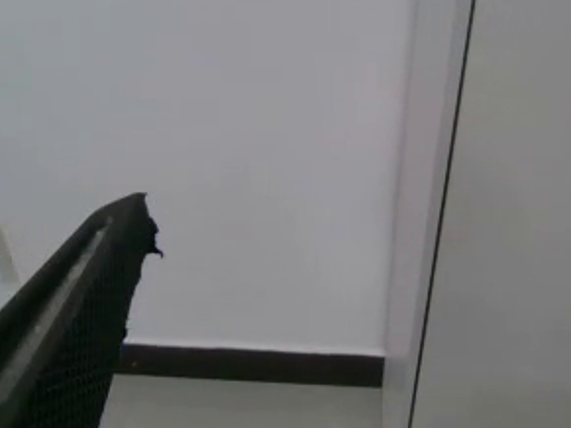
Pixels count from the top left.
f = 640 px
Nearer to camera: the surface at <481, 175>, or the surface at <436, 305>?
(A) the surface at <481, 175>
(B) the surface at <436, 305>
(A)
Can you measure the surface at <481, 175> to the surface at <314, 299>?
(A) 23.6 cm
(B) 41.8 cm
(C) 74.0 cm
(B)
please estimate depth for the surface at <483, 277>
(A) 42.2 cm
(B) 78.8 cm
(A)
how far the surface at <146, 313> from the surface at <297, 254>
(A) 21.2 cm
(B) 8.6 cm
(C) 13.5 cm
(A)
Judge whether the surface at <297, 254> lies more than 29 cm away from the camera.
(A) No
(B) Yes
(B)
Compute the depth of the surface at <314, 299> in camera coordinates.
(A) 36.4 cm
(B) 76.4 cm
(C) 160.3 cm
(B)
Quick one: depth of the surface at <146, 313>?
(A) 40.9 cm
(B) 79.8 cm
(B)
